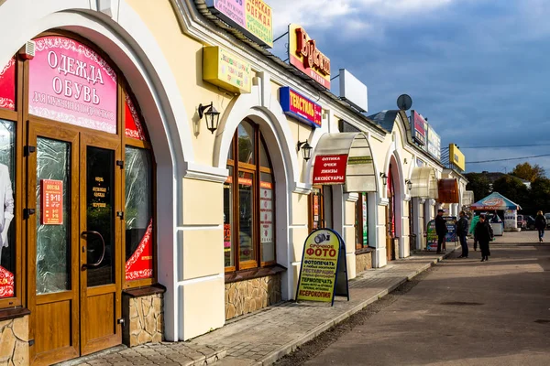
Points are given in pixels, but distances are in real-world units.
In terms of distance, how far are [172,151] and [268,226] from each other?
12.6 feet

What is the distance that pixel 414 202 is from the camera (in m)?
26.0

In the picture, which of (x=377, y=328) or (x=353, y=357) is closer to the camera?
(x=353, y=357)

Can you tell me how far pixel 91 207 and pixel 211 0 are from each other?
3.43 meters

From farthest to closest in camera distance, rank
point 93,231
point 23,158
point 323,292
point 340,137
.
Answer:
point 340,137 → point 323,292 → point 93,231 → point 23,158

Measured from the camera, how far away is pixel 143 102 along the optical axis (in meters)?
7.50

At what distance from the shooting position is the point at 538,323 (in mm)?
9234

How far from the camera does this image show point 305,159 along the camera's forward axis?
40.5ft

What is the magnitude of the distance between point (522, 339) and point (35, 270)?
20.0 ft

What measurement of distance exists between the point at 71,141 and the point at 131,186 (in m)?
1.24

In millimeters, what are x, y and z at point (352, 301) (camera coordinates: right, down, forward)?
(1414, 2168, 11172)

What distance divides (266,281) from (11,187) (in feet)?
19.1

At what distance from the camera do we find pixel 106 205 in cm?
681

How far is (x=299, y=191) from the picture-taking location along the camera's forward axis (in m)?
11.8

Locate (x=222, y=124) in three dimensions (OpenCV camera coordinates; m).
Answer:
(-0.77, -0.85, 8.92)

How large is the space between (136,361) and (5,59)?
3.20 metres

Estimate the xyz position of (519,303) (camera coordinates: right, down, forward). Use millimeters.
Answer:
(4533, 2237, 11352)

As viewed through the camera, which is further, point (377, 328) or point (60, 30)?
point (377, 328)

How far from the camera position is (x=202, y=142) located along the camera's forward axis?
8352 millimetres

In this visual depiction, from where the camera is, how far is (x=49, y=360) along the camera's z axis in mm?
5812

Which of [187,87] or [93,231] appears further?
[187,87]

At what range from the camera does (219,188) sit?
28.8 feet

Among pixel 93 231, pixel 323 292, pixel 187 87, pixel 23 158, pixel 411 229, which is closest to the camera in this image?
pixel 23 158
